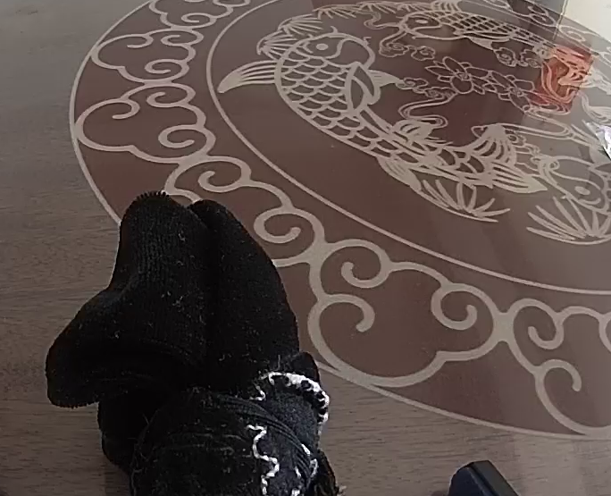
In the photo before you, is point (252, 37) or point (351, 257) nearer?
point (351, 257)

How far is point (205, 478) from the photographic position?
2.96 inches

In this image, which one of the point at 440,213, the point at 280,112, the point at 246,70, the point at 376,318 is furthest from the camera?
the point at 246,70

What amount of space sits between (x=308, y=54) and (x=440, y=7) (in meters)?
0.123

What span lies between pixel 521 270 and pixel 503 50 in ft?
0.555

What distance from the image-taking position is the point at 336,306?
0.488 ft

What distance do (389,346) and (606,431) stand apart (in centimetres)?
6.9

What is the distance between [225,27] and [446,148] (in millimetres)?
126

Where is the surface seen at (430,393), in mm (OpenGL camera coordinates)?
(32, -36, -134)

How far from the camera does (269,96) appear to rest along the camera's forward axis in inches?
8.44

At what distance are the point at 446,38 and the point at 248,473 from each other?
264mm

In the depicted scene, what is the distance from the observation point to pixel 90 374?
8.7 centimetres

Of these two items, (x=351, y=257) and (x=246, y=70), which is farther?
(x=246, y=70)

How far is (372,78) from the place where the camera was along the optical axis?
9.27 inches

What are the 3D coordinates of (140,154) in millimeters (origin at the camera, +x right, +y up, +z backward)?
(-56, 33, -183)

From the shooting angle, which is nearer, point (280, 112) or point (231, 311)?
point (231, 311)

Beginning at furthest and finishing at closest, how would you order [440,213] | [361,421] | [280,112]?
[280,112] → [440,213] → [361,421]

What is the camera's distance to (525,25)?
1.050 ft

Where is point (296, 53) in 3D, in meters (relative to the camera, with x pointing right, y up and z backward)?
(-0.002, 0.090, -0.244)

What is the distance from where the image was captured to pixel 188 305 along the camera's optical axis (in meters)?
0.094

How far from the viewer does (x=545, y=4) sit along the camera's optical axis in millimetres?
362

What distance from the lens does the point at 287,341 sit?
0.317ft

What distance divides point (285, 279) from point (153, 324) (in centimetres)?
6.7
